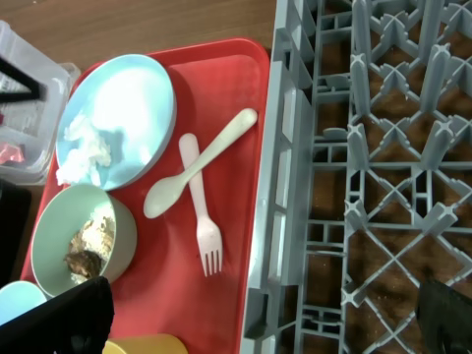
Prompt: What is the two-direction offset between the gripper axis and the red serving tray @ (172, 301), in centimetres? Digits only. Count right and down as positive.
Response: (-9.3, 17.6)

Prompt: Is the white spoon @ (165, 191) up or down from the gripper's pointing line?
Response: down

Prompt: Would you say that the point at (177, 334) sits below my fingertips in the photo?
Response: yes

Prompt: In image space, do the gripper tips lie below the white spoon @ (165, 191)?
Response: yes

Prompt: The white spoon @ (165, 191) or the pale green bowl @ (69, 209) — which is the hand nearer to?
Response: white spoon

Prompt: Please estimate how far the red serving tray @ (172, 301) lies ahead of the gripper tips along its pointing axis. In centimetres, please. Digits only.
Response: 16.6

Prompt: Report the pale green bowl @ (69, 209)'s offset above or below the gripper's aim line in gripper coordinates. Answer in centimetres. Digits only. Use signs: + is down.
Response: 11.4

